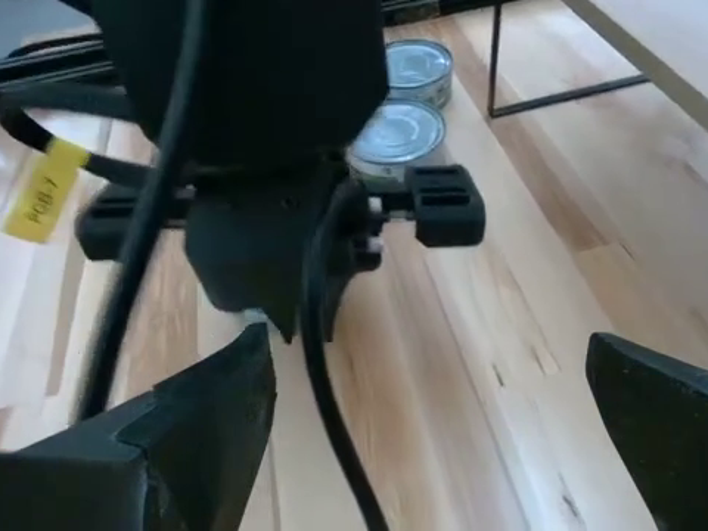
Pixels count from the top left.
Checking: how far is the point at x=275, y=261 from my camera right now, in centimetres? Its depth is about 15.9 cm.
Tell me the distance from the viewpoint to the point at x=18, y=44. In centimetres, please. The point at x=18, y=44 sits about 63.3 cm away.
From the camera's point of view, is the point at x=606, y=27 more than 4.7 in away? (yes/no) Yes
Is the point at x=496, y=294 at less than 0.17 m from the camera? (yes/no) No
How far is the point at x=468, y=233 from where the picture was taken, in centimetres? That's 21.0 cm.
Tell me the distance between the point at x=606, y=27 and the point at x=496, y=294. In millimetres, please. Around 167 mm.
